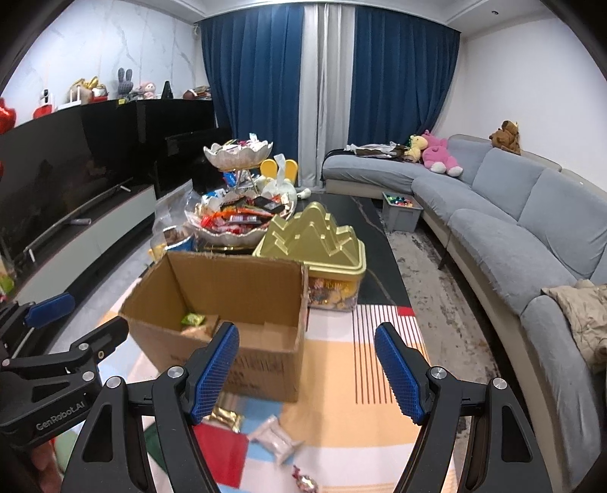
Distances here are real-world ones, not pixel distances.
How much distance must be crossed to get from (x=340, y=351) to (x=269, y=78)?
106.70 inches

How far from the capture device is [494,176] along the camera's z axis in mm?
1305

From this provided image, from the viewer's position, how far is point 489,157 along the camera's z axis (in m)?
1.390

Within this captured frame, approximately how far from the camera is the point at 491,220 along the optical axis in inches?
35.16

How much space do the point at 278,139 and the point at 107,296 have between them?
2250 mm

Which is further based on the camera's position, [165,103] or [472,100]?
[472,100]

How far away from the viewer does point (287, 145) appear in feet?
7.862

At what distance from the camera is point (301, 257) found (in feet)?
1.349

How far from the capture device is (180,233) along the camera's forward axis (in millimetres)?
450

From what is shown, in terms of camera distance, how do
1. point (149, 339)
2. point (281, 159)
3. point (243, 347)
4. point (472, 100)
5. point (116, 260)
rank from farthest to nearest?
point (472, 100) > point (116, 260) > point (281, 159) > point (149, 339) > point (243, 347)

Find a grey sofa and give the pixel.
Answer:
[531,227]

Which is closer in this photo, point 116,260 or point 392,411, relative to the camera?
point 392,411

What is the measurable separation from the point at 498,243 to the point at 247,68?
2.799 metres

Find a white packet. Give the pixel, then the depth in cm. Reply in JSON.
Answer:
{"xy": [274, 441], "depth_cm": 22.1}

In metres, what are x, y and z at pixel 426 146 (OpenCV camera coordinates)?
(1.269, -1.223, 2.037)

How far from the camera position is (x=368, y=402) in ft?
0.969

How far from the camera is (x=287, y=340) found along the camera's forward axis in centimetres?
38.2

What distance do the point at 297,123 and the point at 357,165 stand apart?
1.024 m

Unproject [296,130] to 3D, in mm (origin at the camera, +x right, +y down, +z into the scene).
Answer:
(-119, -1442, 2297)
